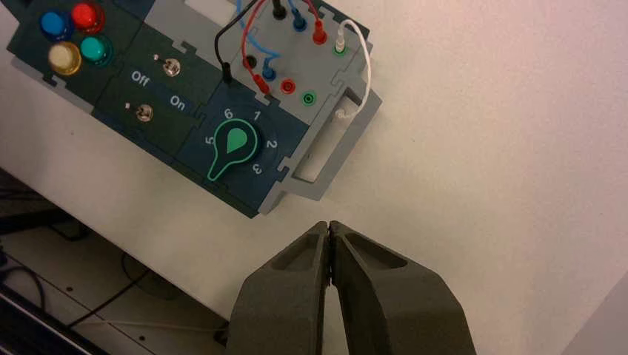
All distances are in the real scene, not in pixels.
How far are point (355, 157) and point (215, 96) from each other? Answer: 17.9cm
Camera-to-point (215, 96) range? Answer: 31.3cm
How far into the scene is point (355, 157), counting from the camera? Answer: 39.4cm
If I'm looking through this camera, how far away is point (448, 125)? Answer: 38.5cm
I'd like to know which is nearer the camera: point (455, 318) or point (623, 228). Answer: point (455, 318)
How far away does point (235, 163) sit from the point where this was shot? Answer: 29.4cm
